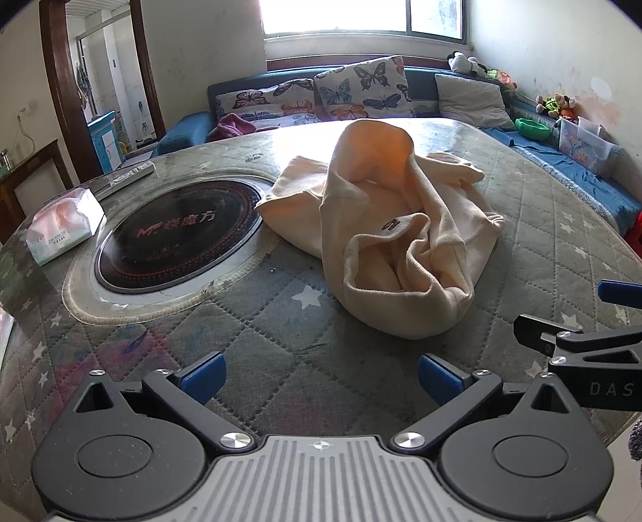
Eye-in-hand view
foreground pick, the remote at (135, 173) vs the cream-coloured garment at (397, 237): the cream-coloured garment
the quilted grey star-patterned table cover at (281, 333) camera range: 20.5 centimetres
the round black induction plate at (177, 233) range from camera: 31.7 centimetres
farther object (the surface at (369, 362) | the surface at (407, 201)): the surface at (407, 201)
the surface at (450, 146) camera distance: 46.6 centimetres
depth at the surface at (444, 436): 6.3 centimetres
the surface at (332, 201) or the surface at (547, 327) in front: the surface at (547, 327)
